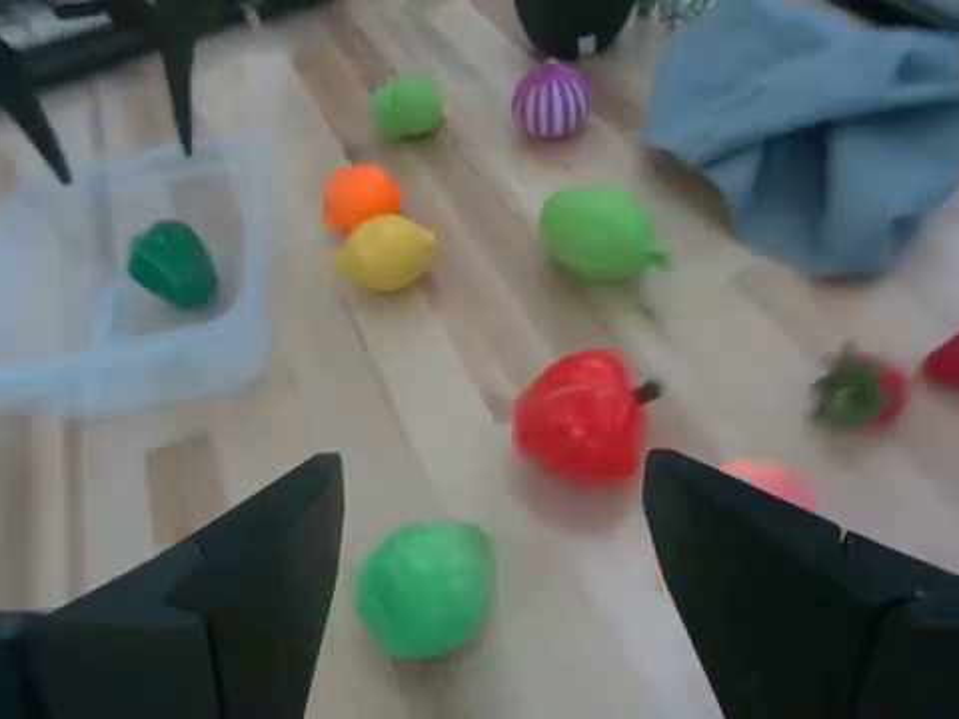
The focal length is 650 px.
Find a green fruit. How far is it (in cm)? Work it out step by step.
Position in the image: (172, 266)
Edge pixels: (144, 235), (210, 301)
Size in the image = √((210 - 144)² + (301 - 235)²) = 93 px
Actual size ≈ 5.3 cm
Depth = focal length · actual size / size in the image = 650 · 5.3 / 93 = 37.0 cm
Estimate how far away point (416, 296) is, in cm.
39.1
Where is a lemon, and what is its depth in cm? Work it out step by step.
Position in the image: (384, 258)
Edge pixels: (352, 232), (420, 274)
Size in the image = √((420 - 352)² + (274 - 232)²) = 80 px
Actual size ≈ 4.6 cm
Depth = focal length · actual size / size in the image = 650 · 4.6 / 80 = 37.4 cm
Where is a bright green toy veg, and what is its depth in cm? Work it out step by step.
Position in the image: (424, 582)
Edge pixels: (356, 590), (492, 590)
Size in the image = 492 - 356 = 136 px
Actual size ≈ 5.3 cm
Depth = focal length · actual size / size in the image = 650 · 5.3 / 136 = 25.3 cm
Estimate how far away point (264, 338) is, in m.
0.38
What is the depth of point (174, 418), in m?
0.36
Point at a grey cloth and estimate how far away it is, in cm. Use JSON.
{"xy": [816, 108], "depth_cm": 34.8}
